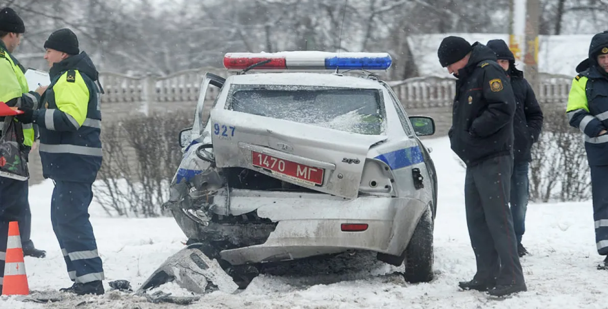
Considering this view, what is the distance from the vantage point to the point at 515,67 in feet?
43.5

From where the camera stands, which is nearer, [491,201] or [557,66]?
[491,201]

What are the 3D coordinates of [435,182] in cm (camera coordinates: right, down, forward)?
(107, 22, 1306)

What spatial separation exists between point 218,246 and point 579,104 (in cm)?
315

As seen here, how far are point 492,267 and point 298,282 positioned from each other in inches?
59.9

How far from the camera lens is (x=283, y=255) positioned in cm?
1059

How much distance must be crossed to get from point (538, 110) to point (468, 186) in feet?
8.94

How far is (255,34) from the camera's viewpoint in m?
49.9

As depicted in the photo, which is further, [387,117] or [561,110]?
[561,110]

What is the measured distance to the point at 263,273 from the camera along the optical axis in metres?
11.9

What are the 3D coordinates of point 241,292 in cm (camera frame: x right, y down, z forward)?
(-41, 92, 1072)

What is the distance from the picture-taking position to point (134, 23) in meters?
51.1

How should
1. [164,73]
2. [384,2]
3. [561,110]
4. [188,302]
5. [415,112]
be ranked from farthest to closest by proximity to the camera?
[164,73], [384,2], [415,112], [561,110], [188,302]

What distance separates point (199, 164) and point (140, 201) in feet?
29.6

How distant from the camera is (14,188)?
1098 centimetres

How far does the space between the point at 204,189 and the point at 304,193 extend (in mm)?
800

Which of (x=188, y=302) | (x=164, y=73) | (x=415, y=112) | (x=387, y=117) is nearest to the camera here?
(x=188, y=302)

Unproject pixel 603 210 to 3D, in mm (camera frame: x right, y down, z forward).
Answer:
(2244, 421, 12081)

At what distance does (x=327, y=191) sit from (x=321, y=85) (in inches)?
68.8

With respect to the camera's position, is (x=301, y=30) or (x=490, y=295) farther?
(x=301, y=30)

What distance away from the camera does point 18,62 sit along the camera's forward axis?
38.8 feet

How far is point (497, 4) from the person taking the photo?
162 ft

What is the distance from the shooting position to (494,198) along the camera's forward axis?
10126mm
